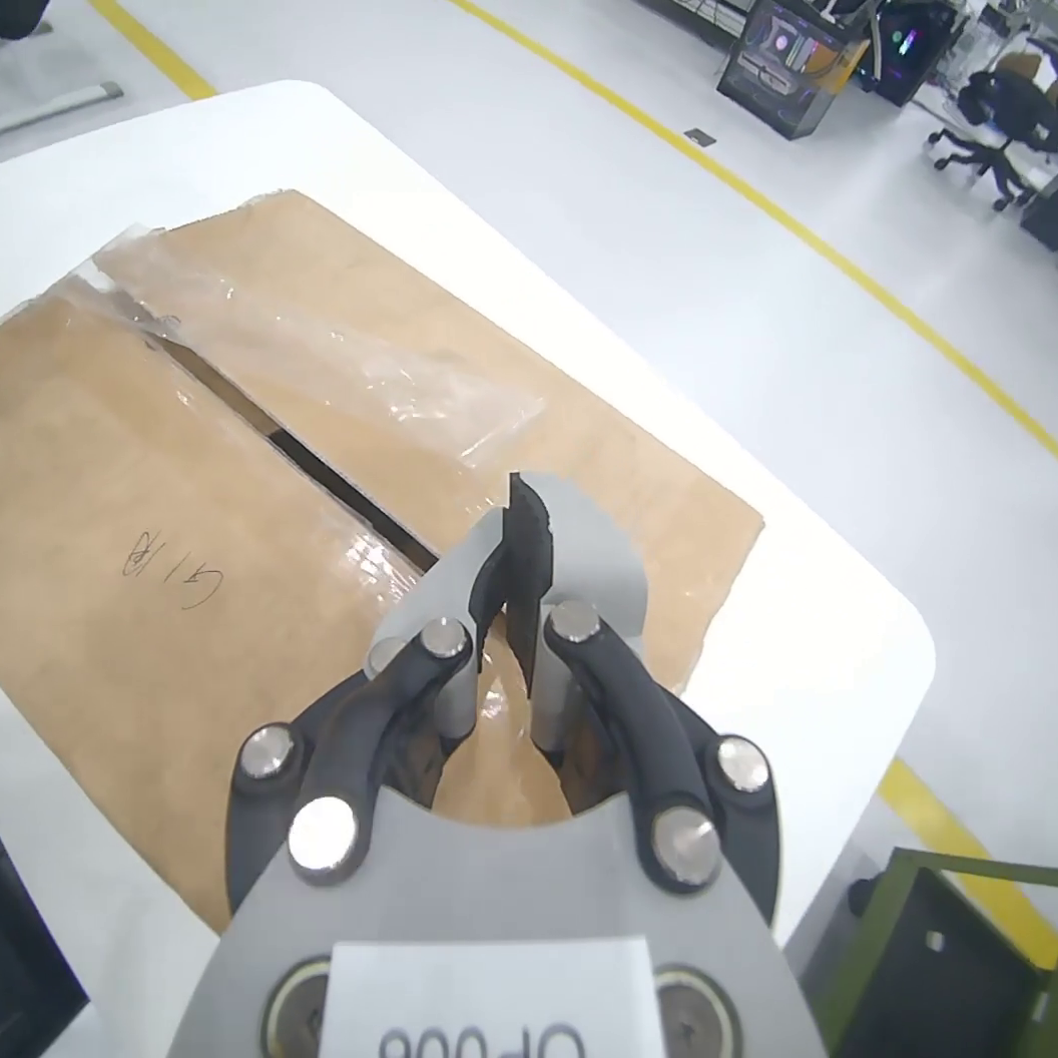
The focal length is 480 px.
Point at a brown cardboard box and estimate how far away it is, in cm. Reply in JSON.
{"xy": [152, 582], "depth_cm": 16.4}
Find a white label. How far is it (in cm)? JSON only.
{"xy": [557, 997], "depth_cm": 4.4}
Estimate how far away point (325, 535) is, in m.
0.180
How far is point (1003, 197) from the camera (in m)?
2.248
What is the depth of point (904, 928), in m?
0.708
